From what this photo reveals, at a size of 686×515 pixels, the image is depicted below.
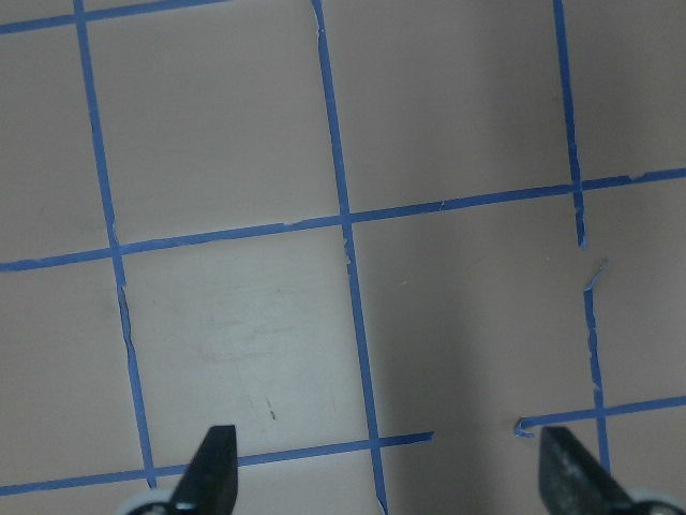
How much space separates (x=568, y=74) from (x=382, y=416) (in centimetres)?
40.2

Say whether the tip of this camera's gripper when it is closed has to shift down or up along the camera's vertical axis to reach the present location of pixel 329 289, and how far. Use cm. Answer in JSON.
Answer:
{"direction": "up", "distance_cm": 2.7}

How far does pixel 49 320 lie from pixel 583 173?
57.4 centimetres

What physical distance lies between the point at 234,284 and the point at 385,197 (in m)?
0.181

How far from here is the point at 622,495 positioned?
111 mm

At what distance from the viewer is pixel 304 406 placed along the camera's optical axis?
525mm

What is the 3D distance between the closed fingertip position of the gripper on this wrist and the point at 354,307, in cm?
35.9

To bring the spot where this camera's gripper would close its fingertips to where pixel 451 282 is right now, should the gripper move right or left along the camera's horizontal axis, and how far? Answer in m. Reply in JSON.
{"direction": "right", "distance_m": 0.098}

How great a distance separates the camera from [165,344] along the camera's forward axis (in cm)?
52.0

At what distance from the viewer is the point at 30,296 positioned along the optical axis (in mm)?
516

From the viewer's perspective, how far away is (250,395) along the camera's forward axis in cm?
52.4

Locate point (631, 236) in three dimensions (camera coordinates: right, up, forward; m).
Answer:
(0.297, 0.024, 0.516)

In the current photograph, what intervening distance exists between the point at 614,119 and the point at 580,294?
18.3 cm

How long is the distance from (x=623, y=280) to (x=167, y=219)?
0.477m

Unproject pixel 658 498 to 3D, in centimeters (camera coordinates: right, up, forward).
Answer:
(33.8, -25.8, 53.4)

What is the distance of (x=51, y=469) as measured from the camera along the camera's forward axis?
1.730 feet

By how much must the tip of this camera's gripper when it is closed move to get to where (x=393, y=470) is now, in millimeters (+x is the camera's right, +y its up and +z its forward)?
(39, -167, 370)

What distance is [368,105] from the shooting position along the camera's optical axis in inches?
19.94

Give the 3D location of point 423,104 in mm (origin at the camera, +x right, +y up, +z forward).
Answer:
(80, 158, 507)

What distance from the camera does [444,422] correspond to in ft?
1.730

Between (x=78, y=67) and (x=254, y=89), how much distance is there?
7.06 inches

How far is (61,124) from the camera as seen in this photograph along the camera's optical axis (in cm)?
50.5
